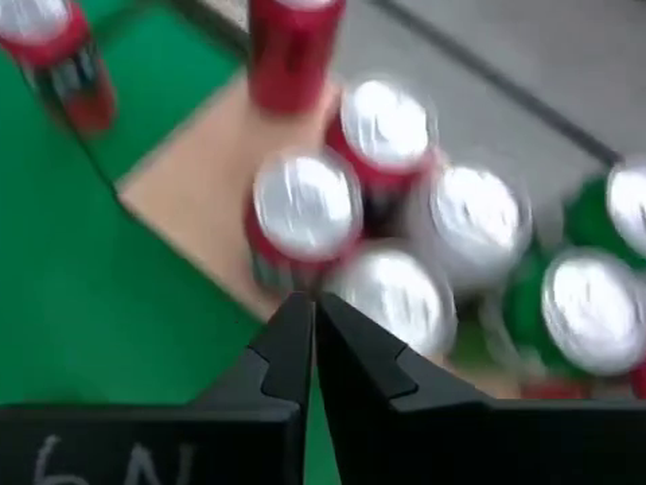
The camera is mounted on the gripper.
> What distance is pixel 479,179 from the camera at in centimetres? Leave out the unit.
23.7
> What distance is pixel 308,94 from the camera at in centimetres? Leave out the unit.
34.3
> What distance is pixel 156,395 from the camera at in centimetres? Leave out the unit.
32.7
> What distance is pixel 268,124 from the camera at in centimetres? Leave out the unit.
36.6
